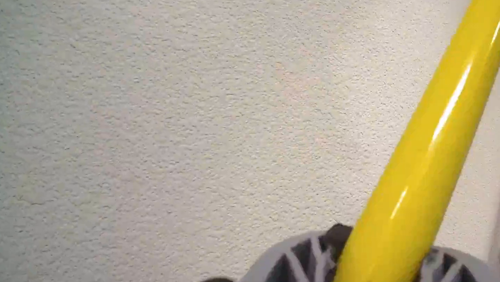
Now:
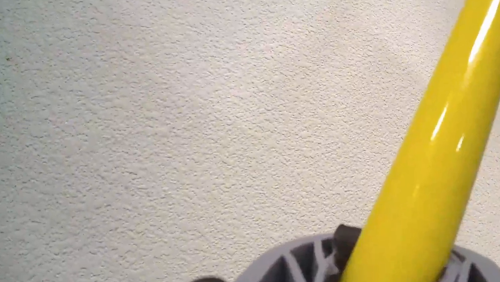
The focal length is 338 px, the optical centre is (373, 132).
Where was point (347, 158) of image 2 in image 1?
[233, 56]
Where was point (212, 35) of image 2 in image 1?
out of view
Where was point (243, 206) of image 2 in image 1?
[95, 98]
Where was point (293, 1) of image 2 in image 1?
out of view
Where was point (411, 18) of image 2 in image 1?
out of view
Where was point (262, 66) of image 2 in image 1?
out of view
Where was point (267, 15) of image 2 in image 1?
out of view
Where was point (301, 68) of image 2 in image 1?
out of view
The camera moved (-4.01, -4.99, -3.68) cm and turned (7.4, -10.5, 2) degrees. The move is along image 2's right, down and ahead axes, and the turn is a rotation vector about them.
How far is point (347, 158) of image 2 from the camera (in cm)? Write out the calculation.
Same point in image 1: (233, 56)
Lens distortion: small
Without the rotation = (233, 56) rotated by (-7.4, 10.5, -2) degrees = (301, 107)
Disparity in y = 107 - 158 = -51 px
Pixels from centre = 107 - 132 = -25 px
Depth = (focal length * move down - pixels from centre * move ahead) / disparity = (338 * (-4.99) - (-25) * (-3.68)) / (-51) = (-1686.62 - 92) / (-51) = -1778.62 / (-51) = 34.9 cm
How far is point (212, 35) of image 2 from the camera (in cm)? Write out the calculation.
Same point in image 1: out of view, so can't triangulate
Depth by eye: about 29.7 cm
